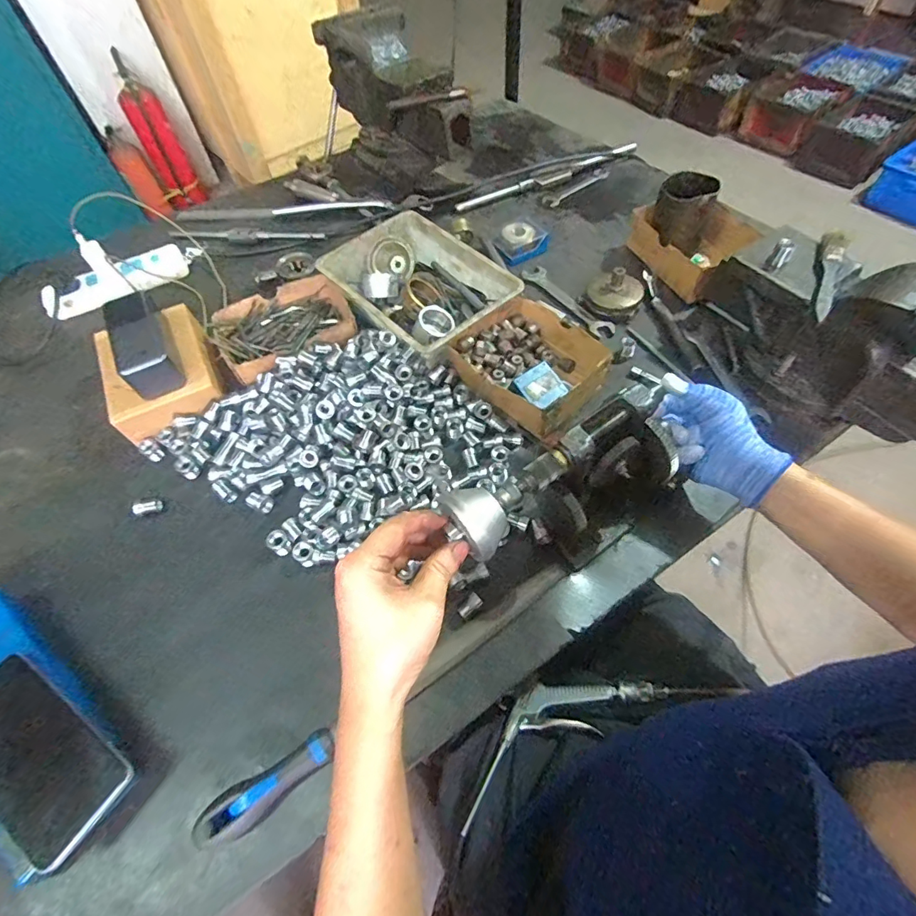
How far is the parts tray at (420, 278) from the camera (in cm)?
65.8
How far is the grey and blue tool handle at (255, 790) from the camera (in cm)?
37.8
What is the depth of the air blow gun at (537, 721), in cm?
51.5
